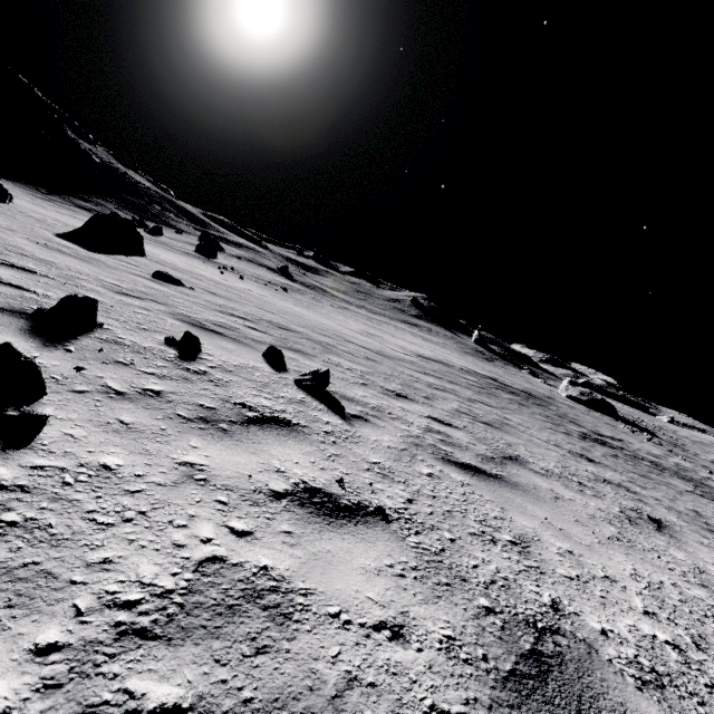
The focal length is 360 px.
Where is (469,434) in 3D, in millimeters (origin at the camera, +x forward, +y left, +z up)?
(5742, -1803, -1247)

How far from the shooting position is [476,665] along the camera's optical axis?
131cm

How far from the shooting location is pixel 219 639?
3.36 ft

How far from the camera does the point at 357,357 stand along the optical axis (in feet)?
32.1

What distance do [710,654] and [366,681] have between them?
2.37 meters

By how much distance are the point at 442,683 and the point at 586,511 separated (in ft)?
12.6

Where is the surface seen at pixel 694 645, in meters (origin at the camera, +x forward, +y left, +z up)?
(2.10, -1.98, -1.70)

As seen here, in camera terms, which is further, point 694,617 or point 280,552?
point 694,617

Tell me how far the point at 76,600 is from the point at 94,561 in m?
0.14

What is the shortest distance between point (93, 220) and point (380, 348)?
11110mm

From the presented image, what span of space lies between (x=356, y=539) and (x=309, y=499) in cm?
34

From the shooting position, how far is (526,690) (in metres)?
1.29

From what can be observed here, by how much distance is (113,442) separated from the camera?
175 centimetres

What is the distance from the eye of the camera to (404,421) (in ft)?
15.7

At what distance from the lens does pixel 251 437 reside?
2.43 metres

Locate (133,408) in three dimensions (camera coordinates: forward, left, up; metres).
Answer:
(2.15, 1.35, -0.31)

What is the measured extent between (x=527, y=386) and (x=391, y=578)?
33854 mm

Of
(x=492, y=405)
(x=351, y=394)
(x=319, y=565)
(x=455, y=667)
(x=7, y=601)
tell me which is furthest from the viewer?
(x=492, y=405)

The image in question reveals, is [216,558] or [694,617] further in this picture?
[694,617]

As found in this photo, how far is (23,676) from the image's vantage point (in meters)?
0.78

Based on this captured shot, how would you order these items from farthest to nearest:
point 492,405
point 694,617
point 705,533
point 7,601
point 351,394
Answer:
point 492,405, point 705,533, point 351,394, point 694,617, point 7,601

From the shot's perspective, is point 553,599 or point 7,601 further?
point 553,599

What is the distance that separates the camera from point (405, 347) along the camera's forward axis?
21.4 meters
